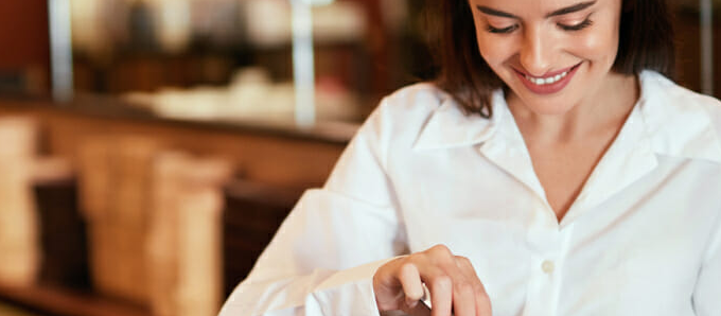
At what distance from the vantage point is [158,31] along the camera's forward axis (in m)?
7.74

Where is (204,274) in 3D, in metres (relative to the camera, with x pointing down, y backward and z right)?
(0.28, -3.34, -0.38)

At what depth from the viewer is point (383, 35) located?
787cm

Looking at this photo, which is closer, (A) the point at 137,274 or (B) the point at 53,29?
(A) the point at 137,274

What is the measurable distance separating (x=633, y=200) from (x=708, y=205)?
3.2 inches

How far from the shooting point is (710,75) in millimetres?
2696

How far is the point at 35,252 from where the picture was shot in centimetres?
417

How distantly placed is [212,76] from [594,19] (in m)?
6.38

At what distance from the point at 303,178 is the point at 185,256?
0.35m

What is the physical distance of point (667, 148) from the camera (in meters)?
1.54

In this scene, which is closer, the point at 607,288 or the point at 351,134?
the point at 607,288

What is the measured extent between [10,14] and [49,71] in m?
0.38

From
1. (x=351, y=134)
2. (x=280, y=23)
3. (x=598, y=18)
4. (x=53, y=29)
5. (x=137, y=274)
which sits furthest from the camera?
(x=280, y=23)

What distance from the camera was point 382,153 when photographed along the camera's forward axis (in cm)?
163

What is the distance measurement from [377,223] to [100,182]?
7.53 feet

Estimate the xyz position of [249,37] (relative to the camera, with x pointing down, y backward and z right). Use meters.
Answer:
(-0.67, -7.68, -0.62)

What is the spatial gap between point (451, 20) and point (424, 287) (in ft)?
1.31

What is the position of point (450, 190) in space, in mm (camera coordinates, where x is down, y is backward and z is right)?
(38, -1614, 104)

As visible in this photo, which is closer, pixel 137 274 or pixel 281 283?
pixel 281 283

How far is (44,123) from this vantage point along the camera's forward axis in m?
4.45

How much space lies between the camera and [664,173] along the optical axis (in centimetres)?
155

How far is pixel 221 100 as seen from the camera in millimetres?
4718

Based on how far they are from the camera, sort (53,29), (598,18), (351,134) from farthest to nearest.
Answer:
1. (53,29)
2. (351,134)
3. (598,18)
